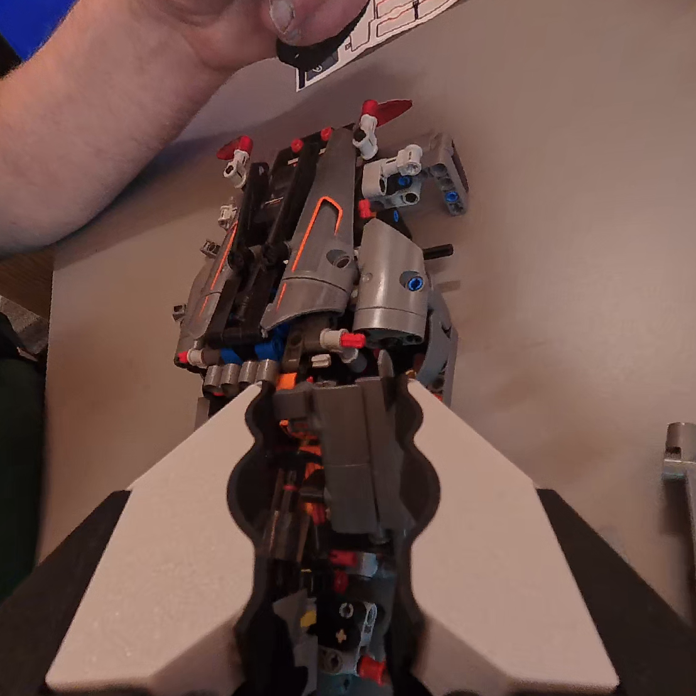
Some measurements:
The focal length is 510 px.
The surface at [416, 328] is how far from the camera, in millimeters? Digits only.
174
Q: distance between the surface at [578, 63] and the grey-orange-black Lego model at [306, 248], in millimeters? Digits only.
160
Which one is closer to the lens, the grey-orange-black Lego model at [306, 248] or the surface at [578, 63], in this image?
grey-orange-black Lego model at [306, 248]
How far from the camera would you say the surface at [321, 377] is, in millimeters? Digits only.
170
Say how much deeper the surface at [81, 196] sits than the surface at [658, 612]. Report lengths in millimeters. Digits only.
314
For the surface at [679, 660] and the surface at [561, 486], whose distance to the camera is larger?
surface at [561, 486]
